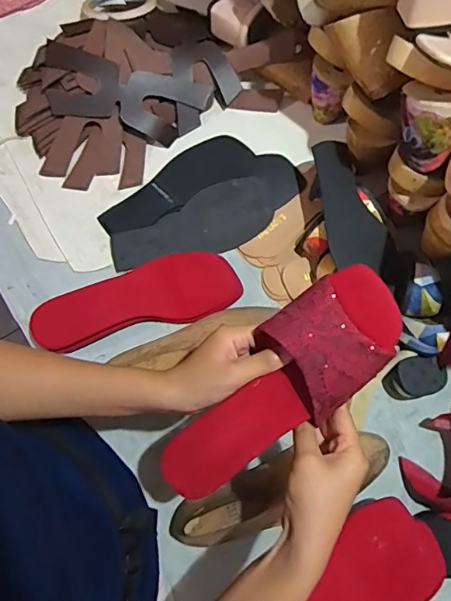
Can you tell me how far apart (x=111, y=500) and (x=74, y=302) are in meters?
0.229

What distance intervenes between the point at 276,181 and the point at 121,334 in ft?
0.907

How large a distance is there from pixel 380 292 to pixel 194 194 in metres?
0.313

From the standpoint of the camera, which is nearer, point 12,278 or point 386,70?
point 386,70

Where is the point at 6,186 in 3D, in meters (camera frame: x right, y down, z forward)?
(-0.278, -0.145, 0.627)

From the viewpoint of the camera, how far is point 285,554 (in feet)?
1.204

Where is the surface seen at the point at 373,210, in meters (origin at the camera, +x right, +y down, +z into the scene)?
(0.176, -0.107, 0.589)

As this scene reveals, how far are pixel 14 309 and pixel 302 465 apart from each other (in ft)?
1.305

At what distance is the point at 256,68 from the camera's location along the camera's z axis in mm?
655

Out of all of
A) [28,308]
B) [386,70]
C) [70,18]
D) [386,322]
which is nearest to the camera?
[386,322]

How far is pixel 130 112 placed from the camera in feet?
2.068

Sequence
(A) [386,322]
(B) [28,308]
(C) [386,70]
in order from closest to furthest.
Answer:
(A) [386,322] → (C) [386,70] → (B) [28,308]

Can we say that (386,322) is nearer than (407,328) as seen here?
Yes

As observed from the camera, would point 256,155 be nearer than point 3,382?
No

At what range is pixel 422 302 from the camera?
1.788 feet

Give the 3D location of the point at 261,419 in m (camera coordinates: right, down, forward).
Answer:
(0.030, 0.099, 0.410)

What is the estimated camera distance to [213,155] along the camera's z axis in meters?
0.643

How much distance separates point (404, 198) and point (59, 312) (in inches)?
16.17

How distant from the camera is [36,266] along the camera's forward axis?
1.976 ft

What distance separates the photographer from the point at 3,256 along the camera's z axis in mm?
606

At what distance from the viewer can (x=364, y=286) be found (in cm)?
38.4

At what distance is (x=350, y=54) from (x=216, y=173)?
0.204 metres

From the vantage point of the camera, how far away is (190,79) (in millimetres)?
639
